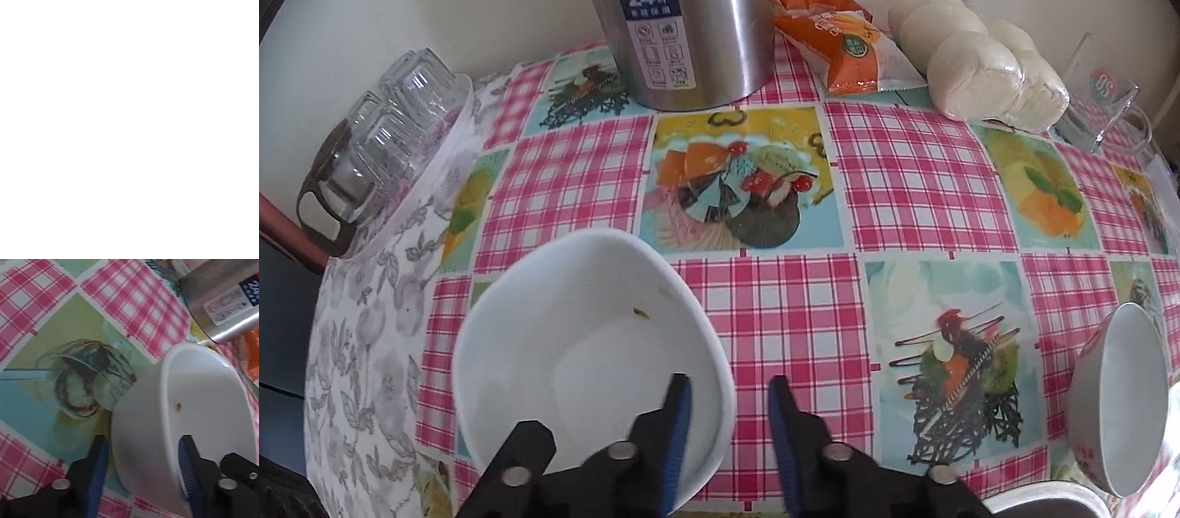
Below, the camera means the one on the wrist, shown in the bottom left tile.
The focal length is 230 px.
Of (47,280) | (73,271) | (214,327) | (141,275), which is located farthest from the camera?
(214,327)

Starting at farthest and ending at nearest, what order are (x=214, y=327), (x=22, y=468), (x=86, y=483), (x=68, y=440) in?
(x=214, y=327) → (x=68, y=440) → (x=22, y=468) → (x=86, y=483)

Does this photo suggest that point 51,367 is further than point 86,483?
Yes

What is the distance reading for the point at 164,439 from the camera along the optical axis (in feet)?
0.317

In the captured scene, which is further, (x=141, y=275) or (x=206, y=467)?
(x=141, y=275)

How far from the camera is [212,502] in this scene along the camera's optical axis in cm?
7.1

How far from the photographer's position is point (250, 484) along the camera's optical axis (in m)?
0.127

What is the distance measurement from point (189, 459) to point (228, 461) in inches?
3.03

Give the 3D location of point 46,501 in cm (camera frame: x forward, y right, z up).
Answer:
(6.9, -2.9, -3.9)

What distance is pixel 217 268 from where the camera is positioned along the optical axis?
25.6 cm

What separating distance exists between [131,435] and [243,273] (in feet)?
0.794

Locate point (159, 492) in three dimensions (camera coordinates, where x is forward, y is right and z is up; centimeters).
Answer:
(10.8, 1.5, -5.4)

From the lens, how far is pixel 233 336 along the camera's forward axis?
0.307 metres

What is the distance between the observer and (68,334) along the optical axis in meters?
0.155

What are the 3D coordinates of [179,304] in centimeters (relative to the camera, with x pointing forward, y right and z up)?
(28.1, 6.5, 11.1)

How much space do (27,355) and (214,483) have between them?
0.123 meters

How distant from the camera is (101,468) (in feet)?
0.324

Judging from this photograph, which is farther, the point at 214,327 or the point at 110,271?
the point at 214,327

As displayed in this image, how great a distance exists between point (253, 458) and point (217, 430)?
39mm

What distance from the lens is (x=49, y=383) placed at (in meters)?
0.135

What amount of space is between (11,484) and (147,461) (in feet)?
0.240

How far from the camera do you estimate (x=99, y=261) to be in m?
0.201

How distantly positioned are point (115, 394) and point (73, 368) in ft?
0.120
